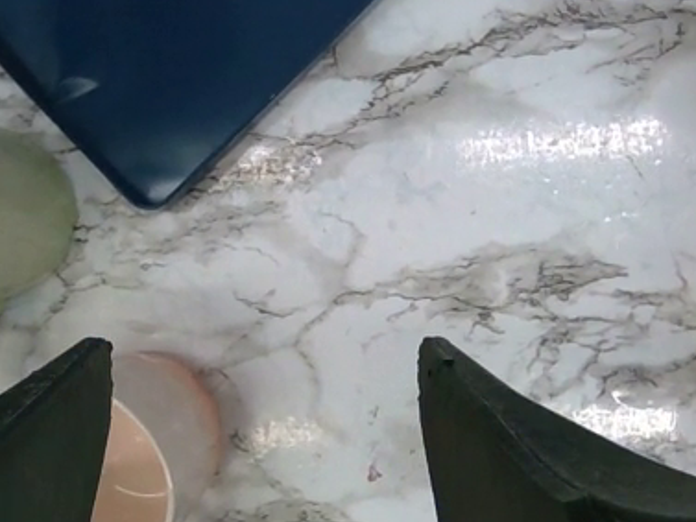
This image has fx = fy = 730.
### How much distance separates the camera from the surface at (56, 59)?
36.2 cm

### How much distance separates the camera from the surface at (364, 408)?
36.1 cm

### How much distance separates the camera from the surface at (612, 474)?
8.0 cm

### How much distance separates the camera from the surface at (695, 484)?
7.8 cm

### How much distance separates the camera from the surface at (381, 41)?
34.9 cm

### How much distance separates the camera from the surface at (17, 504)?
9.4 cm

